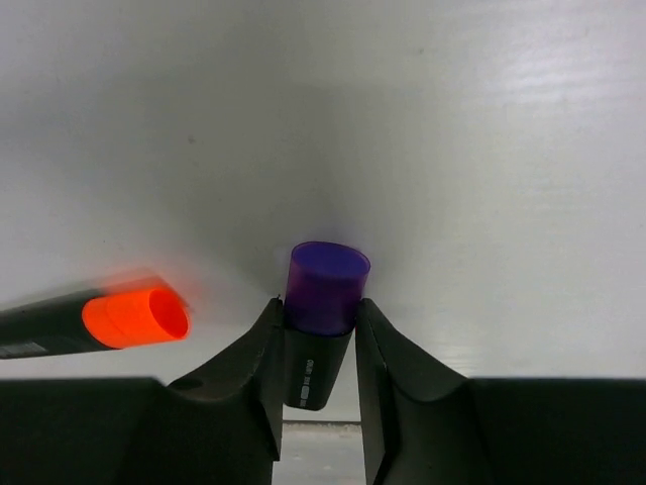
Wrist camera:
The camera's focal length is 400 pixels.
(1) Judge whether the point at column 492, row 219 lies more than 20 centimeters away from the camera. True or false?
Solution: False
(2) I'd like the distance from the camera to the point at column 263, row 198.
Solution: The camera is separated from the point at column 263, row 198 by 12.0 centimeters.
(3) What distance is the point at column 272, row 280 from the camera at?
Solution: Relative to the camera, the point at column 272, row 280 sits at a depth of 14.7 centimeters.
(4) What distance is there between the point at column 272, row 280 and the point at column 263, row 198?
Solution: As the crow flies, the point at column 272, row 280 to the point at column 263, row 198 is 3.9 centimeters.
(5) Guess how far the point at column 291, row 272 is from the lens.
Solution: The point at column 291, row 272 is at a depth of 13.1 centimeters.
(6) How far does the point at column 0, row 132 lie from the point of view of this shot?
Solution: The camera is separated from the point at column 0, row 132 by 10.8 centimeters.
